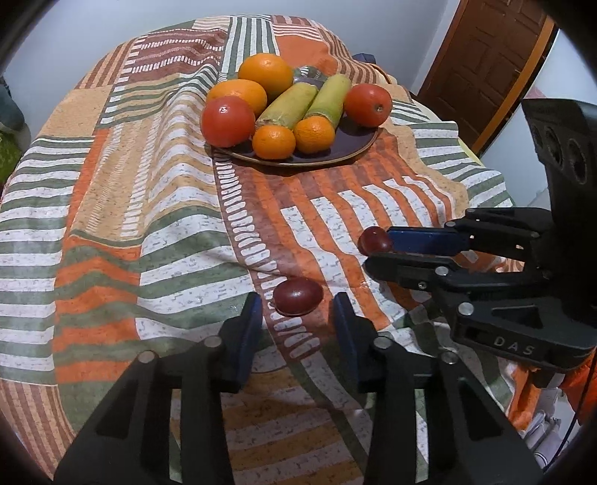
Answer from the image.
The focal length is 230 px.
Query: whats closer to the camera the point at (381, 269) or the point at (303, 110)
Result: point at (381, 269)
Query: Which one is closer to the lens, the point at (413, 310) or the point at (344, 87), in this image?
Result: point at (413, 310)
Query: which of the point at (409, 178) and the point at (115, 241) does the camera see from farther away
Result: point at (409, 178)
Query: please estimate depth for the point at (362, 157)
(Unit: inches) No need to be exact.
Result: 8
